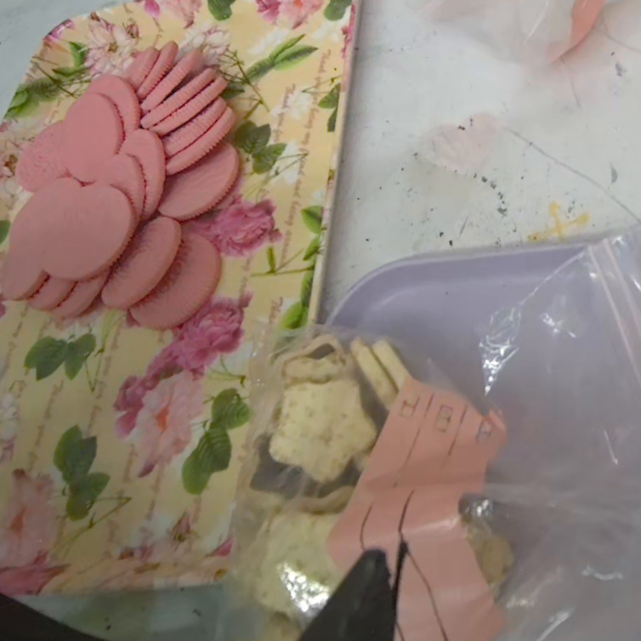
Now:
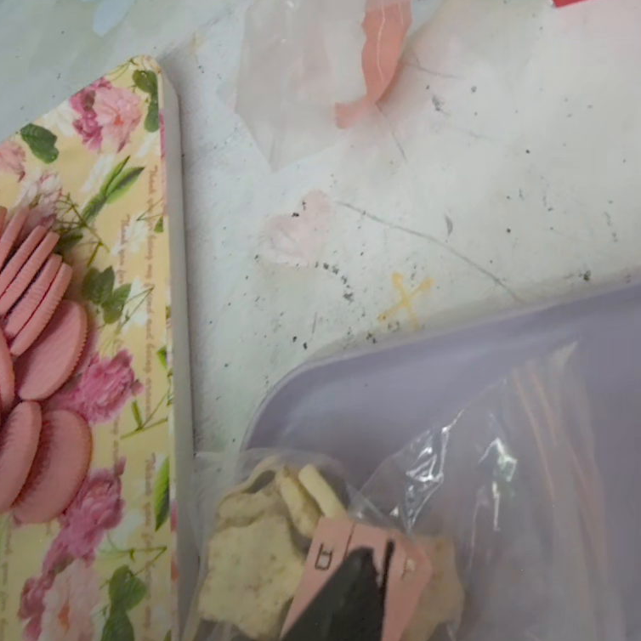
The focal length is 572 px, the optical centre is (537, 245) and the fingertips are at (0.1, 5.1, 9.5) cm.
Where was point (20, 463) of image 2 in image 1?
[154, 269]
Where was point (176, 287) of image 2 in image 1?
[338, 159]
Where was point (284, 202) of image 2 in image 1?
[452, 114]
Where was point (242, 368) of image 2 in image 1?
[383, 246]
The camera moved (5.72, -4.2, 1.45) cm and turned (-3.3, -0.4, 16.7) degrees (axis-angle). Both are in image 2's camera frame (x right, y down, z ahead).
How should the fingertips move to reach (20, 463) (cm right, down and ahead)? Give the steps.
Match in image 1: (154, 269)
Lens distortion: small
Corrected for the turn = (154, 269) rotated by (3.3, 0.4, -16.7) degrees = (180, 344)
Parallax in x = 180 − 20 = 160 px
Pixels from centre = 180 − 537 = -357 px
Depth = (focal length × move right − pixels from centre × move ahead) ÷ parallax = (572 × 5.72 − (-357) × 1.45) ÷ 160 = (3271.84 − (-517.65)) ÷ 160 = 3789.49 ÷ 160 = 23.7 cm
Right of the camera ≈ -21.5 cm
Down from the camera ≈ 8.4 cm
Offset = (right, down, depth) − fingertips = (-21.5, 8.4, 23.7) − (0.1, 5.1, 9.5) = (-21.6, 3.3, 14.2) cm
Would closing now pinch that exact spot? no
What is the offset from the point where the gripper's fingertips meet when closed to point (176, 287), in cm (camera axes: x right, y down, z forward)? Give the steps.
Match in image 1: (338, 159)
Lens distortion: small
Corrected for the turn = (338, 159) rotated by (3.3, 0.4, -16.7) degrees = (320, 187)
Parallax in x = 320 − 176 = 144 px
Pixels from centre = 320 − 537 = -217 px
Depth = (focal length × move right − pixels from centre × move ahead) ÷ parallax = (572 × 5.72 − (-217) × 1.45) ÷ 144 = (3271.84 − (-314.65)) ÷ 144 = 3586.49 ÷ 144 = 24.9 cm
Right of the camera = (x − centre x) × depth ÷ focal length = (176 − 537) × 24.9 ÷ 572 = -15.7 cm
Down from the camera = (y − centre y) × depth ÷ focal length = (287 − 245) × 24.9 ÷ 572 = 1.8 cm
Offset = (right, down, depth) − fingertips = (-15.7, 1.8, 24.9) − (0.1, 5.1, 9.5) = (-15.8, -3.3, 15.4) cm
Would closing now pinch that exact spot? no
